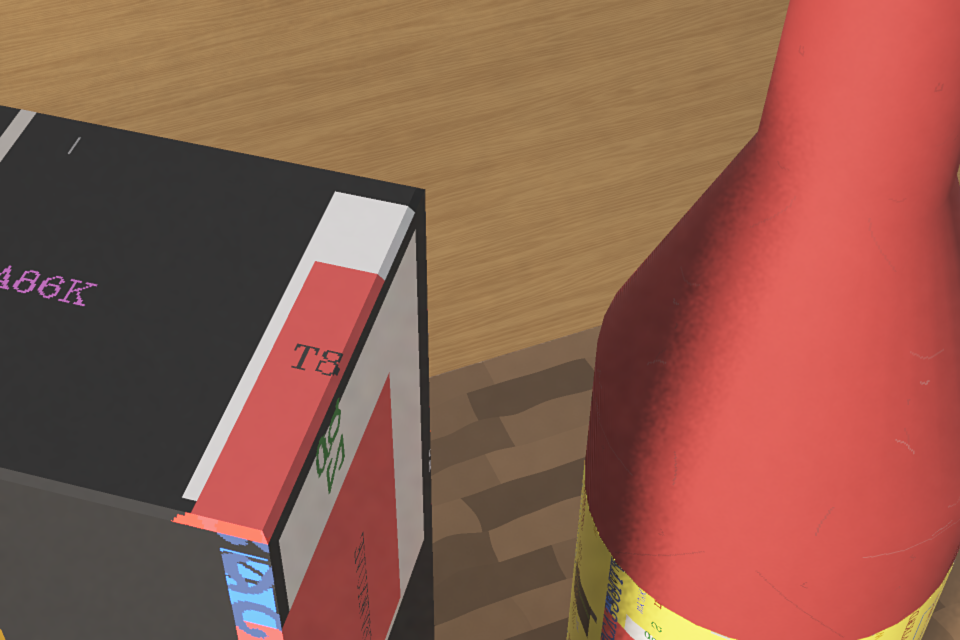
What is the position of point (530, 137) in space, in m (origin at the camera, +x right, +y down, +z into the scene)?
(0.068, -0.244, 2.050)

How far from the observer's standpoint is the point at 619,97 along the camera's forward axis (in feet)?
6.917

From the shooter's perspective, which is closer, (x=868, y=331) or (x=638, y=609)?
(x=868, y=331)

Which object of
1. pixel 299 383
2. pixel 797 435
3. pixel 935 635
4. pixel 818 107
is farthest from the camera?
pixel 935 635

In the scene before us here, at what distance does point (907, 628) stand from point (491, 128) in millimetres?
1797

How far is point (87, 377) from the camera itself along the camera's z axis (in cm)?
15.5

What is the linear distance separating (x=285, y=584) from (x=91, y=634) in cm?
2.8

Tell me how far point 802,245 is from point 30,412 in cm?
13.1

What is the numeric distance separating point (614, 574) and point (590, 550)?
0.012 meters

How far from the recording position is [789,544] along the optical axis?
260 mm

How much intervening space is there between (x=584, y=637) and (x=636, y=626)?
32 millimetres

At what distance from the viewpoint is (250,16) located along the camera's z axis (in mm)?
2223

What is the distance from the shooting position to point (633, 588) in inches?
11.62

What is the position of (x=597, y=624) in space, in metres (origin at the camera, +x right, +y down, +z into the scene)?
(0.025, 0.064, 0.319)

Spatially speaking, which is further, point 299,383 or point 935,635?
point 935,635

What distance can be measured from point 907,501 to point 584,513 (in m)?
0.075

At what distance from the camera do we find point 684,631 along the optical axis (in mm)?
291

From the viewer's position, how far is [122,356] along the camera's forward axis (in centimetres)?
15.7

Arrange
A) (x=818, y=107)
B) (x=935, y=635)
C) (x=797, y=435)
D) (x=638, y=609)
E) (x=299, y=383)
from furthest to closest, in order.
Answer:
(x=935, y=635) → (x=638, y=609) → (x=797, y=435) → (x=818, y=107) → (x=299, y=383)

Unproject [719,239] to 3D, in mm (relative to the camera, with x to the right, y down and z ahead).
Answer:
(39, -13, 251)

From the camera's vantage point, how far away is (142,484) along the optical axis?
14.6 cm

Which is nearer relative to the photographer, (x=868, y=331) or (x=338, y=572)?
(x=338, y=572)

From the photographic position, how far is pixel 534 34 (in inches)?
86.69
